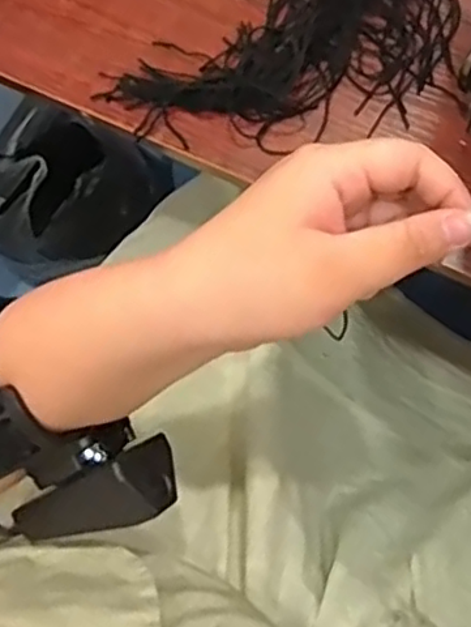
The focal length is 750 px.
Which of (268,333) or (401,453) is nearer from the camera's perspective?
(268,333)

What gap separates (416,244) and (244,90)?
0.160 m

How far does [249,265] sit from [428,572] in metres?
0.277

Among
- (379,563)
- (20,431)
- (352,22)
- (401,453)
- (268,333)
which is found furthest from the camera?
(401,453)

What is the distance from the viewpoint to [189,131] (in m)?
0.401

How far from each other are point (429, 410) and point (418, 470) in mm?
63

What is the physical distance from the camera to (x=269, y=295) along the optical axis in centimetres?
26.9

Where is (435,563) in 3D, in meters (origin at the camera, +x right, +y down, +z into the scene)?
(0.122, 0.148, 0.466)

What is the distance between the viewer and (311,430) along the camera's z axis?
513 millimetres

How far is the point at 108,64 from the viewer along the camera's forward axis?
0.411 meters

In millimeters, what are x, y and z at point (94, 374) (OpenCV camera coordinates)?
(-52, 21, 300)

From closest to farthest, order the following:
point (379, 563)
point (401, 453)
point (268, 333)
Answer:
point (268, 333) < point (379, 563) < point (401, 453)

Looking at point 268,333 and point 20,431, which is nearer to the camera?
point 268,333

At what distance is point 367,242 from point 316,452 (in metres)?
0.269

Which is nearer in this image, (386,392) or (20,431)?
(20,431)

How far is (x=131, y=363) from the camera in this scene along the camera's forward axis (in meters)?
0.297

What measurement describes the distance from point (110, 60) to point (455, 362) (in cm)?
42.0

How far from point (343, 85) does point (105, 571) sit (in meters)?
0.263

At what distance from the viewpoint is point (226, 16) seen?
412mm

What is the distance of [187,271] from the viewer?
0.901 ft

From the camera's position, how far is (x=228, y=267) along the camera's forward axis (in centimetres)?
26.8

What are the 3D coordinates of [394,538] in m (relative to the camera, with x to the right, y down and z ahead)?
(0.100, 0.137, 0.482)

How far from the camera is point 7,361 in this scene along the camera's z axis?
312 mm
